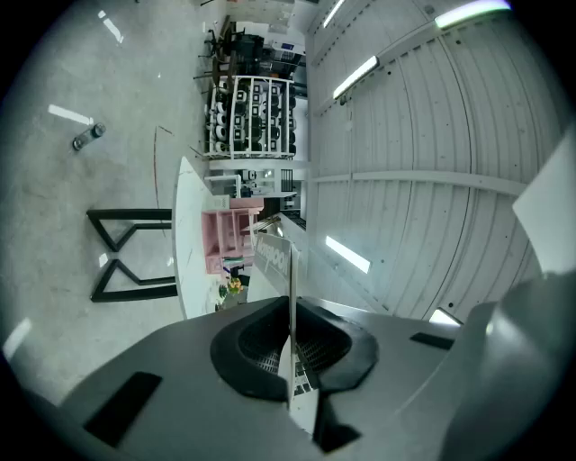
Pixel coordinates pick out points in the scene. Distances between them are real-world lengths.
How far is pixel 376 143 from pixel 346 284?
2.599 meters

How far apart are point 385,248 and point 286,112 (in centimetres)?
352.7

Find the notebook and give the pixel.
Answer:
[275, 262]

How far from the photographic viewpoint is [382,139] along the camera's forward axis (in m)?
1.611

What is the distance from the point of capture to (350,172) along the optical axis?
2.211 m

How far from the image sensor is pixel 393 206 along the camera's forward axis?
1.646 m

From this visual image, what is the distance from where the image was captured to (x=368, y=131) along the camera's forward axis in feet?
5.944

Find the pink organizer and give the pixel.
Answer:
[227, 237]

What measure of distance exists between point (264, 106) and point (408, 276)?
14.540ft

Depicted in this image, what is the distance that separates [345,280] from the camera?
2.578 metres

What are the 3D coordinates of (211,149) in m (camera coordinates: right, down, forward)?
(-1.655, -1.707, 2.421)

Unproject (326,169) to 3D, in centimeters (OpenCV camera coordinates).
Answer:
(95.0, -150.9, 323.0)

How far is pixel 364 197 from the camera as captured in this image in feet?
7.102

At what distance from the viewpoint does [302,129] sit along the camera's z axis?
3.439m

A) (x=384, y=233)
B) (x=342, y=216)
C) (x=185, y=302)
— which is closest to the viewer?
(x=185, y=302)

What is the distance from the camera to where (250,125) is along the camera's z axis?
8.351ft

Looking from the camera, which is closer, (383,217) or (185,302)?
(185,302)

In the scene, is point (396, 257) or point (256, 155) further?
point (256, 155)

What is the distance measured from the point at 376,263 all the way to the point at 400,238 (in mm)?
609
